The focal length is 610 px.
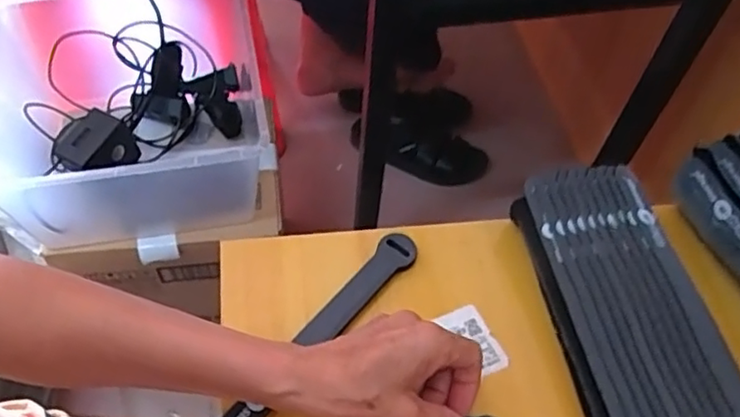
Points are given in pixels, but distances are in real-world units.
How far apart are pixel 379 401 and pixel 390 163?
916 millimetres

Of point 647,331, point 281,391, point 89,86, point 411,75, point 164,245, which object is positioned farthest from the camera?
point 411,75

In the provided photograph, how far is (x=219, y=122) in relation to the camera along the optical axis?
811 mm

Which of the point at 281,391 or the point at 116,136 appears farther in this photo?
the point at 116,136

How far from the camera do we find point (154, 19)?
2.523 feet

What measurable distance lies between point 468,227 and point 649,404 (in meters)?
0.17

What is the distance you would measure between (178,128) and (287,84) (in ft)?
1.49

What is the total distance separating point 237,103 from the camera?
812 millimetres

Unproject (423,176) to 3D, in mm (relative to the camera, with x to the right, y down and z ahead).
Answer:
(100, -60, 1208)

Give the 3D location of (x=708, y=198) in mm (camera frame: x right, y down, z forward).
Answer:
(224, -5, 432)

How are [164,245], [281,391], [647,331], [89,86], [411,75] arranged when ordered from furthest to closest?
[411,75]
[89,86]
[164,245]
[647,331]
[281,391]

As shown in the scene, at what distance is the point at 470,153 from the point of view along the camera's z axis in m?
1.19

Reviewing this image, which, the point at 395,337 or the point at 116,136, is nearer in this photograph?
the point at 395,337

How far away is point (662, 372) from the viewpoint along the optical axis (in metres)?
0.37

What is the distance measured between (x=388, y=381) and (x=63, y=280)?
0.615 feet

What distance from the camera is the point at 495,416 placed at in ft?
1.26

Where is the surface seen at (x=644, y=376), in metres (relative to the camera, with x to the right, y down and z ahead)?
(0.161, 0.100, 0.372)

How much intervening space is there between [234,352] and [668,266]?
0.28m

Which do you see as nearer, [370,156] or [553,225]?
[553,225]

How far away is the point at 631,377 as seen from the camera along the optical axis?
1.220ft

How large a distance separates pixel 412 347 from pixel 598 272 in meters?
0.15

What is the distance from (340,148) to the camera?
1.20 metres

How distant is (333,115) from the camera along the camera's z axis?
4.013ft
